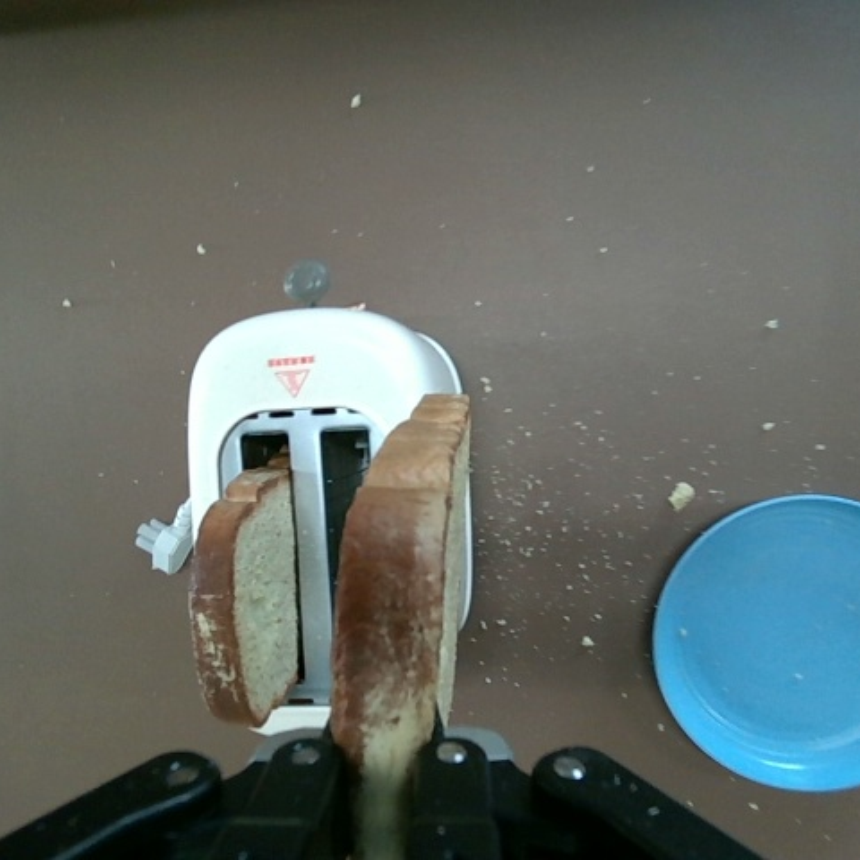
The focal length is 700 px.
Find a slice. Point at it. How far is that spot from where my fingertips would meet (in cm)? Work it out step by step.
Where the fingertips would meet: pixel (390, 700), depth ≈ 16.4 cm
Slice: pixel (242, 590), depth ≈ 28.9 cm
Ahead = object depth - fingertip depth = 28.9 - 16.4 = 12.5 cm
Right of the fingertips ≈ -6.9 cm
Down from the fingertips ≈ 0.1 cm
Straight-line distance = sqrt(ahead^2 + right^2 + down^2) = sqrt(12.5^2 + (-6.9)^2 + 0.1^2) = 14.3 cm
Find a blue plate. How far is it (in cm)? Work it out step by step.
Position in the image: (816, 645)
Edges: (813, 495), (813, 789)
Apparent size = 789 - 495 = 294 px
True size ≈ 19.7 cm
Distance from the camera = focal length * true size / apparent size = 700 * 19.7 / 294 = 46.9 cm
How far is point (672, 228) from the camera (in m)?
0.475
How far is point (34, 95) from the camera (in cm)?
52.2
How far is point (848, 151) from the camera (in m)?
0.460
